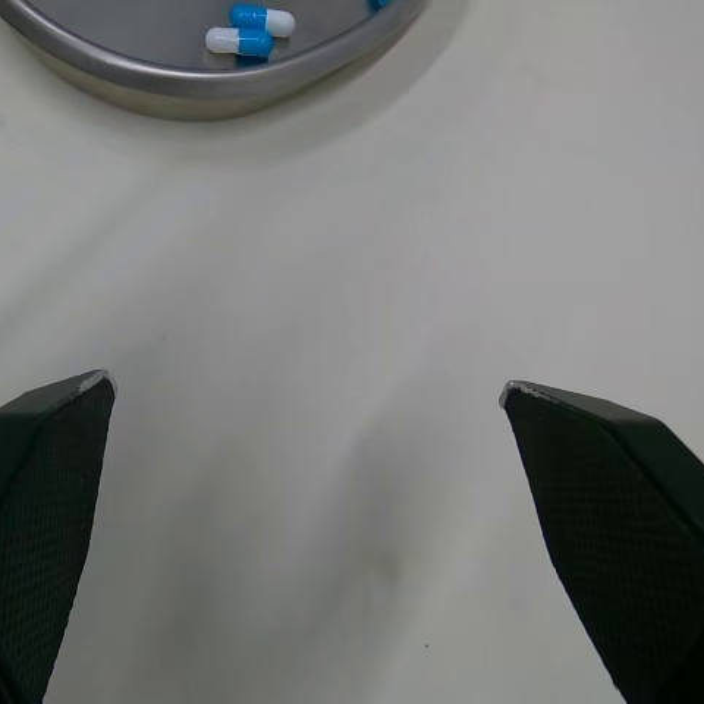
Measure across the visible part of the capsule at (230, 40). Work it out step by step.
Real span ≈ 2.0 cm
Edges: (205, 38), (272, 44)
Span in pixels = √((272 - 205)² + (44 - 38)²) = 67 px
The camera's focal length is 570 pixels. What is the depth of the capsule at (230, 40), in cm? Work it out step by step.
Distance from the camera = focal length × real span / span in pixels = 570 × 2.0 / 67 = 17.0 cm
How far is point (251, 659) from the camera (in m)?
0.131
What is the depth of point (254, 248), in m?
0.160
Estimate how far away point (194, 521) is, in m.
0.136
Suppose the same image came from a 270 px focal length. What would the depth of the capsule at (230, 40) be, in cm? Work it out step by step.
Distance from the camera = focal length × real span / span in pixels = 270 × 2.0 / 67 = 8.1 cm
